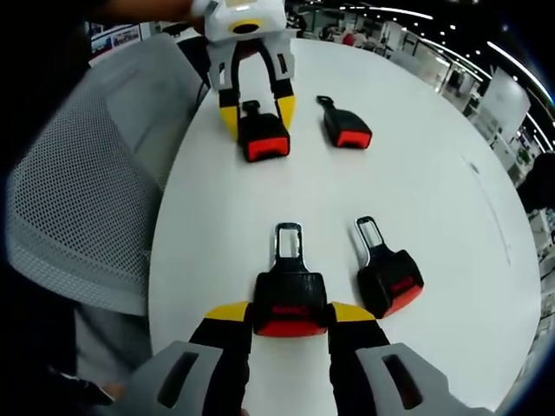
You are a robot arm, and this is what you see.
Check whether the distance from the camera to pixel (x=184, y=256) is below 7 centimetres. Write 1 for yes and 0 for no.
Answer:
0
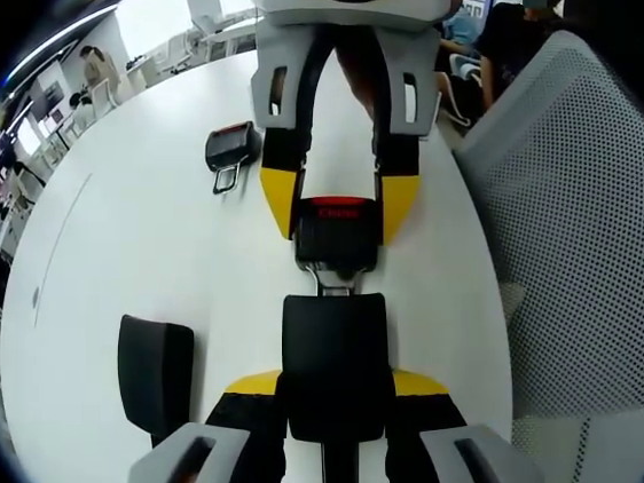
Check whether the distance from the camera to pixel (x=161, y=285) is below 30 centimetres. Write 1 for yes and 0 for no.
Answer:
1
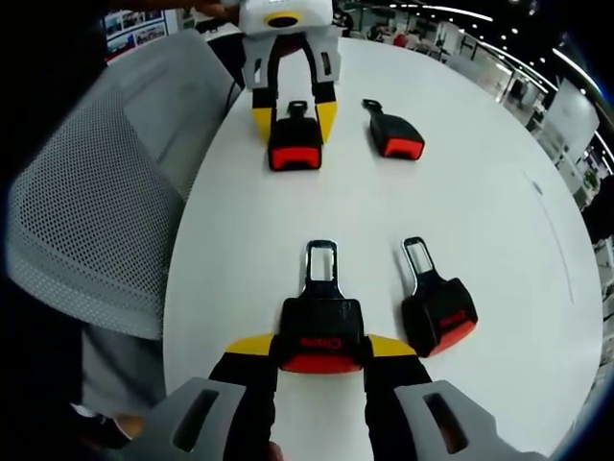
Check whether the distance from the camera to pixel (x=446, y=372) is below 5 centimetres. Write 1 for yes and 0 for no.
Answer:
0
